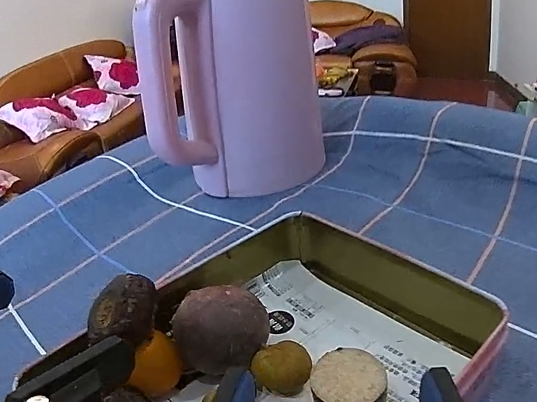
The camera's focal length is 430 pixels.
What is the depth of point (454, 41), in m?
3.689
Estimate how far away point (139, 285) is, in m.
0.177
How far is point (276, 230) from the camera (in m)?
0.261
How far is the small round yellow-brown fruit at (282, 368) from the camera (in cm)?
20.7
